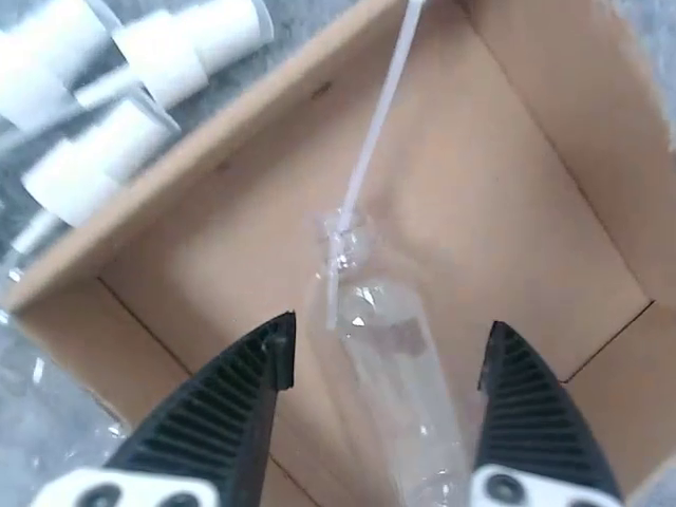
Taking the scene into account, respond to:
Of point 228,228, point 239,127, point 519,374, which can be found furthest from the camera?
point 228,228

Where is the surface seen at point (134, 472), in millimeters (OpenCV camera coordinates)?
(-35, 36, 79)

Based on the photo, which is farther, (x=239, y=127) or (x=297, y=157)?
(x=297, y=157)

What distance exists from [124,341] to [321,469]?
0.106 meters

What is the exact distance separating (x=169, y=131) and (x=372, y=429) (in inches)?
6.08

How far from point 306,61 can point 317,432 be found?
156mm

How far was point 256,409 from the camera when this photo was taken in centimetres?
10.0

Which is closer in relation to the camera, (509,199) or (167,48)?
(167,48)

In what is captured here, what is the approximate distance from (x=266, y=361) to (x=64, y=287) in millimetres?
95

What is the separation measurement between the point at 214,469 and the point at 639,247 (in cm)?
21.7

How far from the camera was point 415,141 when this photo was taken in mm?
211

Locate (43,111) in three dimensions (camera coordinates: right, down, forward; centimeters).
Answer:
(-10.4, -4.9, 16.3)

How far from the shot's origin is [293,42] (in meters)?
0.188

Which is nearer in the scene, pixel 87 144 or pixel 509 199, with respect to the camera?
pixel 87 144

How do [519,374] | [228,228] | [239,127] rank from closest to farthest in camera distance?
1. [519,374]
2. [239,127]
3. [228,228]

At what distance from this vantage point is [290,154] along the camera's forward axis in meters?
0.200

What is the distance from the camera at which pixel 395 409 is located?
221mm

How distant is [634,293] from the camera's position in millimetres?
243

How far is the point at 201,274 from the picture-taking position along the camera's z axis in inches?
7.82

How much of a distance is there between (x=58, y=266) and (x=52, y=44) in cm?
7.6

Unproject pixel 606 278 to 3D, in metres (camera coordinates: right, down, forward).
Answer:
(0.129, 0.012, 0.239)

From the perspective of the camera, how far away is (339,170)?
205 mm

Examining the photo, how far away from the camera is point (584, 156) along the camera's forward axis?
0.698 feet
